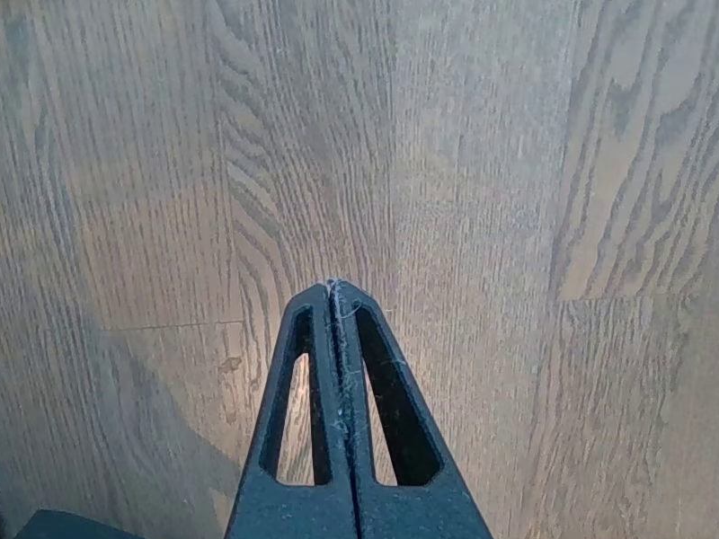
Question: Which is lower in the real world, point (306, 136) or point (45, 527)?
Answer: point (306, 136)

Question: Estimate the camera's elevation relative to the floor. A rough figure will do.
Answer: 44 centimeters

